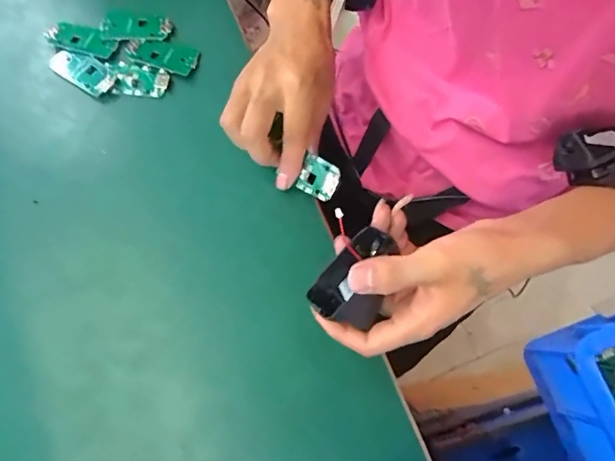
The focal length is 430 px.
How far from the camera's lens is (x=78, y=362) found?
1.330 feet

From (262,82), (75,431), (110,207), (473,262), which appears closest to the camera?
(473,262)

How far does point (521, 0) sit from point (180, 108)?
1.070 ft

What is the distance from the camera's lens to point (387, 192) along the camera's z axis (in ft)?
1.559

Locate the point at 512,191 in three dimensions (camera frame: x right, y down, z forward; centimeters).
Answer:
(20.1, -3.8, 41.3)

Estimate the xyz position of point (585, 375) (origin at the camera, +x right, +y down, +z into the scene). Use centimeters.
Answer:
(27.1, 14.1, 40.9)

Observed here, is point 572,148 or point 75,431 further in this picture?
point 75,431

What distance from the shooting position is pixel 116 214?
443mm

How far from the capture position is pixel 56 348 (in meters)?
0.403

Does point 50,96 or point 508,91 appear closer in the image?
point 508,91

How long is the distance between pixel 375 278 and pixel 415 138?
0.222 meters

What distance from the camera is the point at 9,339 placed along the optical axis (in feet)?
1.271

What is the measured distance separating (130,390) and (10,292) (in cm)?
13.6

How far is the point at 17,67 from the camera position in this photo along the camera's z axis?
41.1 cm

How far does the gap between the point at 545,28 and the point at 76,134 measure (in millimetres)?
404

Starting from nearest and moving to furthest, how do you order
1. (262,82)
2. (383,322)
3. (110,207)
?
(383,322) < (262,82) < (110,207)

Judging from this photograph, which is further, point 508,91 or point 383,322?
point 508,91

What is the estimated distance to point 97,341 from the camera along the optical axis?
0.418m

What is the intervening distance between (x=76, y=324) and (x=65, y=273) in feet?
0.161

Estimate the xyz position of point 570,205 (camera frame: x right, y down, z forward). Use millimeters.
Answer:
(186, -17, 295)

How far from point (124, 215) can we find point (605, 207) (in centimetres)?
42.1

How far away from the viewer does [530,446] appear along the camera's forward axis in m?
0.582

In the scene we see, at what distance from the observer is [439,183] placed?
44.7cm
